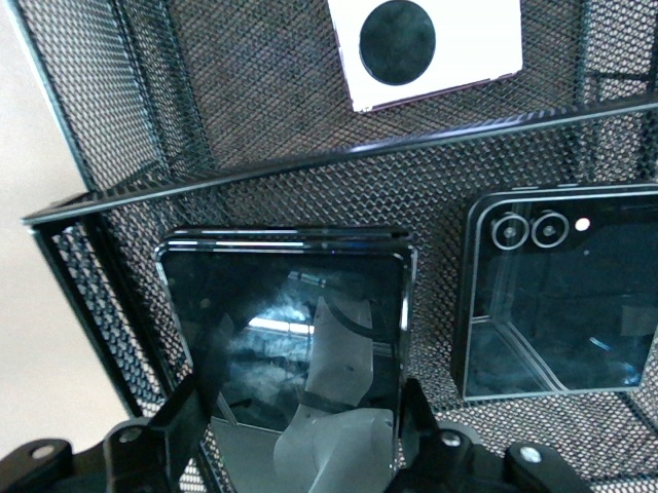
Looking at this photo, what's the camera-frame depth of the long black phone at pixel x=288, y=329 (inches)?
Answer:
4.5
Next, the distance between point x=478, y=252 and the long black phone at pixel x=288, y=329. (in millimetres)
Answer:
70
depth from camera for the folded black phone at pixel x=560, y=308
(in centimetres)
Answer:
14.6
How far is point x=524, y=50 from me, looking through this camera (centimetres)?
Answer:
23.7
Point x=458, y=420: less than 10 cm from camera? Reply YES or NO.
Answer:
NO
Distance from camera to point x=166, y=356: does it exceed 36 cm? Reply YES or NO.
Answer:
NO
